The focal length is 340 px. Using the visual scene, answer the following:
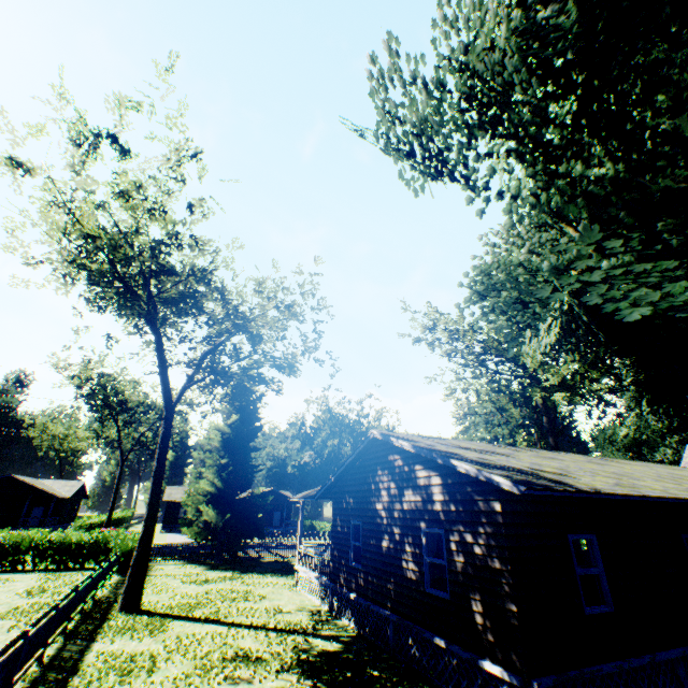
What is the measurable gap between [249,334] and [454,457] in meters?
17.5

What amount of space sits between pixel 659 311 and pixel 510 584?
878 cm

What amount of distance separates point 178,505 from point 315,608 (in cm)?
4817

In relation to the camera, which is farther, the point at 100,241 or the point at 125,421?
the point at 125,421

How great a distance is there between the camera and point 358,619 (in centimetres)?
1263

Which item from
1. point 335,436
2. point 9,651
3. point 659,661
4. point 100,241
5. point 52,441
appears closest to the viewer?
point 9,651

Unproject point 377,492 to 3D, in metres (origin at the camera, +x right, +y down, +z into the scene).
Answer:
(1.27, 5.60, 12.93)

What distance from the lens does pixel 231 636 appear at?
11586 mm

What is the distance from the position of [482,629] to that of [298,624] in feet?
26.9

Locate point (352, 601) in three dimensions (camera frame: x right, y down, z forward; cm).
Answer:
(31, 991, 1324)

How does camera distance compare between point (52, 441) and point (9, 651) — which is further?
point (52, 441)

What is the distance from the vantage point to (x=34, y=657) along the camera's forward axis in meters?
8.74

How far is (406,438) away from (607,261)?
836cm

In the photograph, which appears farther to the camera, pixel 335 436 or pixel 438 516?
pixel 335 436

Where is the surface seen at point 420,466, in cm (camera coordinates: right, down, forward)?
(244, 387, 1091)

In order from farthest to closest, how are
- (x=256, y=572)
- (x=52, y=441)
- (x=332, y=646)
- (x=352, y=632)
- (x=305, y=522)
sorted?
(x=52, y=441)
(x=305, y=522)
(x=256, y=572)
(x=352, y=632)
(x=332, y=646)

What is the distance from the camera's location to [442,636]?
877 centimetres

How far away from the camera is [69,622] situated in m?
11.4

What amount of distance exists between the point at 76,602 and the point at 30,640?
5150mm

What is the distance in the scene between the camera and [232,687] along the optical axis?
838 centimetres

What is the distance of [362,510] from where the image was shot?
45.0 ft

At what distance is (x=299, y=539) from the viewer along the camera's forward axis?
19641 mm

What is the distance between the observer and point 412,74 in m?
7.62
